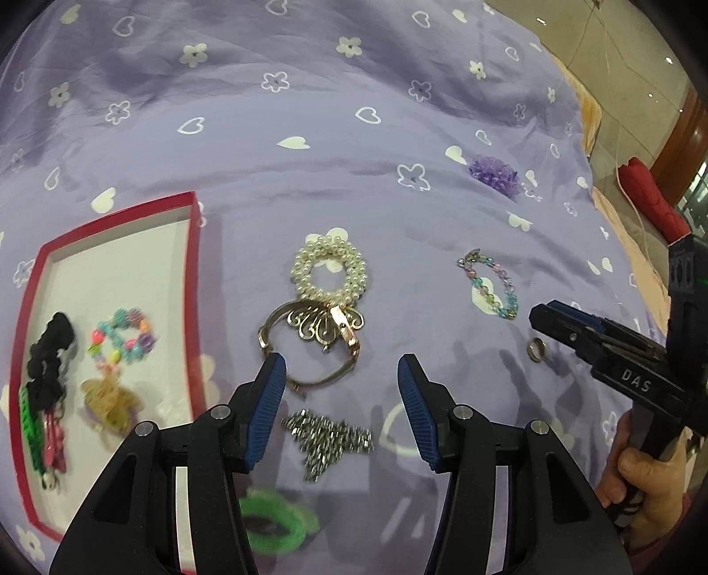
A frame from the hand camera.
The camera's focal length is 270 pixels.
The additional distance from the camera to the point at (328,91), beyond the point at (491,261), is 87 mm.
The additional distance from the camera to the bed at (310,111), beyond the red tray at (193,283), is 135 mm.
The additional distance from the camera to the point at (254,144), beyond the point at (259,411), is 189 mm.
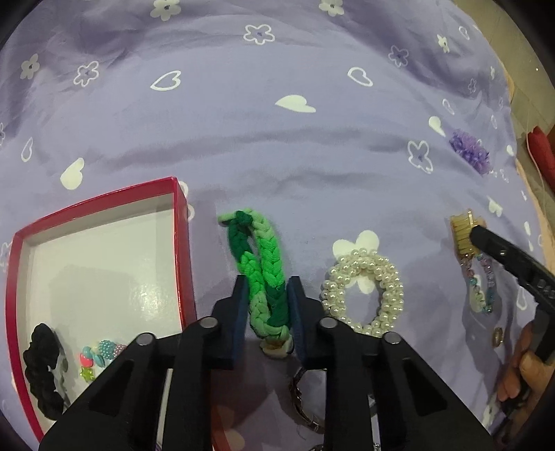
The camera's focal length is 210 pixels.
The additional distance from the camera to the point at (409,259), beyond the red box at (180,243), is 21 mm.
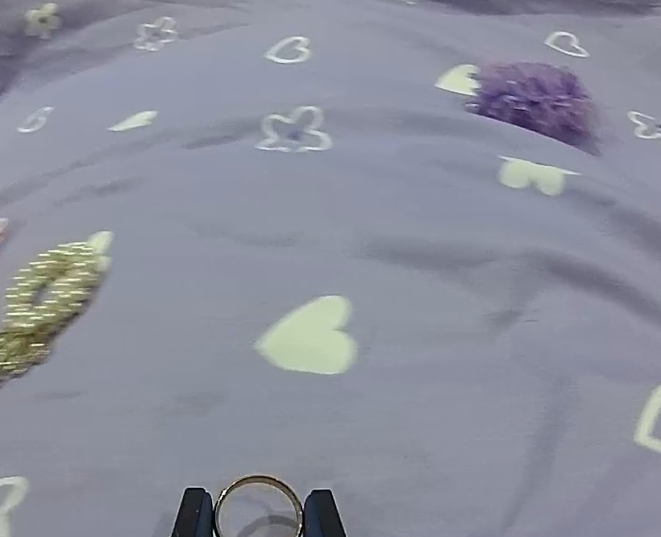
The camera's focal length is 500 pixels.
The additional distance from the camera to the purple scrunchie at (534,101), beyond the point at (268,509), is 130 mm.
